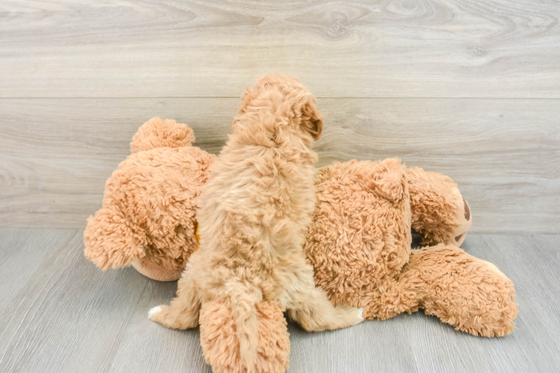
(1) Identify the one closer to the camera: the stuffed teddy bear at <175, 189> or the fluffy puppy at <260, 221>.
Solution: the fluffy puppy
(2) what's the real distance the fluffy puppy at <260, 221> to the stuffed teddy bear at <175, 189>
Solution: around 12.0 centimeters
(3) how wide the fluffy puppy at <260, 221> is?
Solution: around 10.6 centimeters
